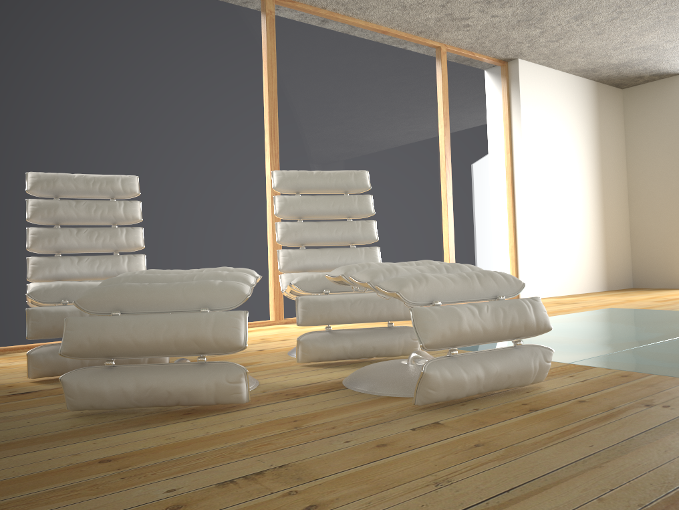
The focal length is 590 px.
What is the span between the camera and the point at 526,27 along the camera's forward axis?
203 inches

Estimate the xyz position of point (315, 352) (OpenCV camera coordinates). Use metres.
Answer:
(-0.10, 0.41, 2.53)

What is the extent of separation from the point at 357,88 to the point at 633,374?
3.39 metres

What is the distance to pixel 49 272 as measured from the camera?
2.93m

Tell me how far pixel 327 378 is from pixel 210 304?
600 mm

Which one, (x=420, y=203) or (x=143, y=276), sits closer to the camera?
(x=143, y=276)

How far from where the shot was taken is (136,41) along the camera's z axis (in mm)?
3759

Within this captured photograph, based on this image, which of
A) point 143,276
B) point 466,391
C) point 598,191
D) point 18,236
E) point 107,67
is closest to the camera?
point 466,391

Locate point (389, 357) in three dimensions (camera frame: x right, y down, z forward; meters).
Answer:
(0.23, 0.47, 2.73)

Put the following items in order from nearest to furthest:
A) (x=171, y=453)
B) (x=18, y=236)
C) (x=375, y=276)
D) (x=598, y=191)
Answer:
(x=171, y=453)
(x=375, y=276)
(x=18, y=236)
(x=598, y=191)

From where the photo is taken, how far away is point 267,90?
14.2 ft

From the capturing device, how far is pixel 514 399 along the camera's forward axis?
185cm

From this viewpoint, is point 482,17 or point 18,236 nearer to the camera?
point 18,236

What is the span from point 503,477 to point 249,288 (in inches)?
42.9

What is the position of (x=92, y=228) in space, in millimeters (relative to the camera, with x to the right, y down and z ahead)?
(-1295, -139, 3103)

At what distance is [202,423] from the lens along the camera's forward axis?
5.56 ft

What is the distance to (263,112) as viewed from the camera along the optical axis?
432cm

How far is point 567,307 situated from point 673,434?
364 cm

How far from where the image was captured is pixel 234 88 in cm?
418

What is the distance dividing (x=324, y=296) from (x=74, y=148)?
1.98m

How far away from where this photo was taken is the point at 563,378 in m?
2.13

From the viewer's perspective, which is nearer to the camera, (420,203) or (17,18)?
(17,18)

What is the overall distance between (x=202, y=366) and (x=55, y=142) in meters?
2.28
